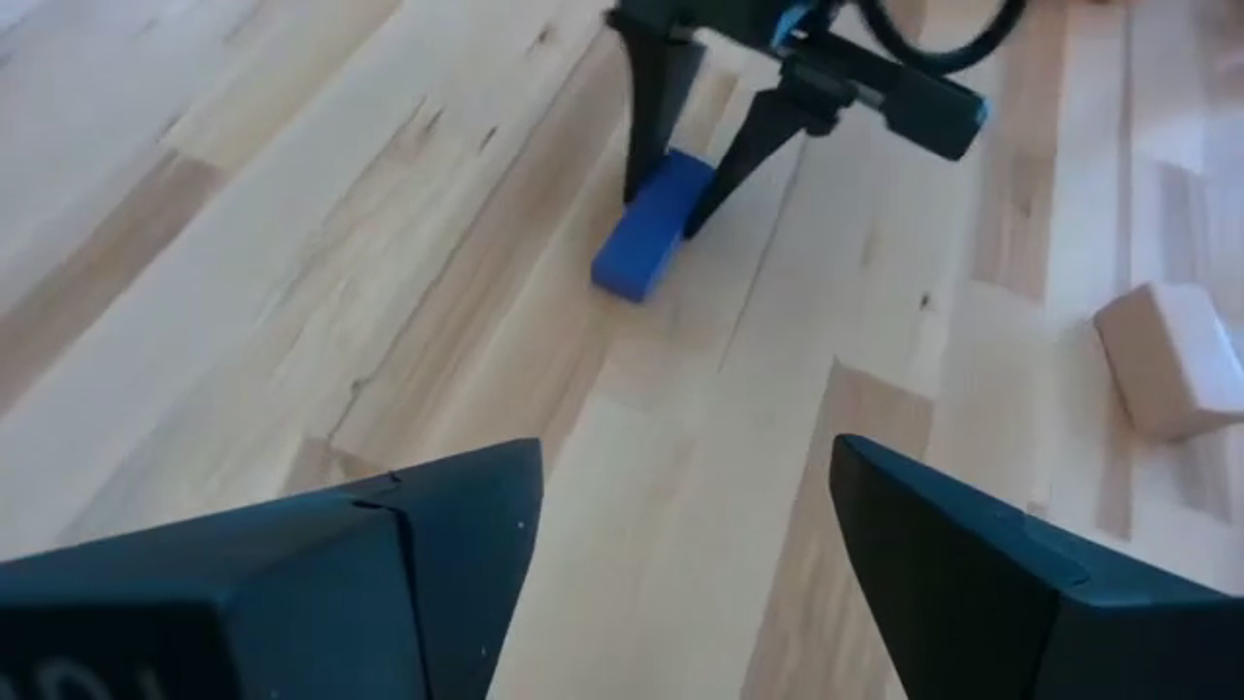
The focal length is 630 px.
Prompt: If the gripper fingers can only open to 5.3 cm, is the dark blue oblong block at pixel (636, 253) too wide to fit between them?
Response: no

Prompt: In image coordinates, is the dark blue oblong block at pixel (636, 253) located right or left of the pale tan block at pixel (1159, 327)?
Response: left

